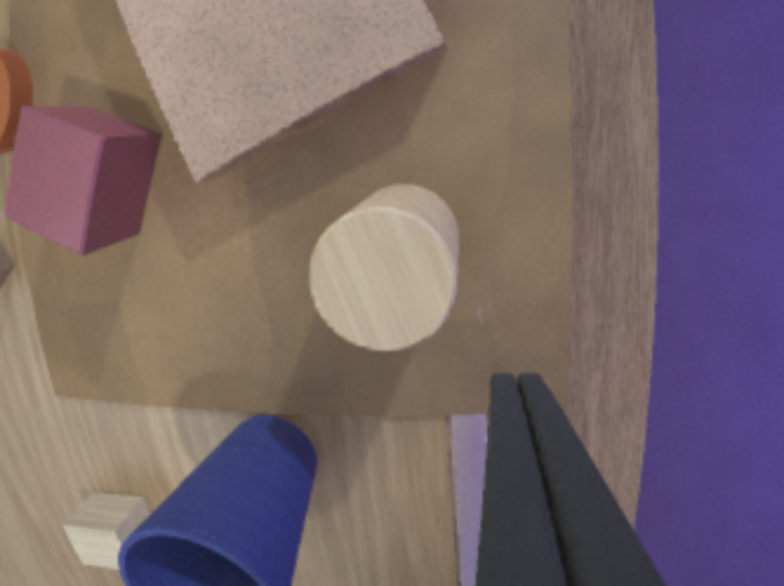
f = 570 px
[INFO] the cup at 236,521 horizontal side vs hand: left
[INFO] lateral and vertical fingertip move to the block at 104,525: left: 0.217 m, down: 0.142 m
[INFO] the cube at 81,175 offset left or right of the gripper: left: 0.165 m
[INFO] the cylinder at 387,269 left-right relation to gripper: left
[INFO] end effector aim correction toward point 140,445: left: 0.199 m, down: 0.103 m
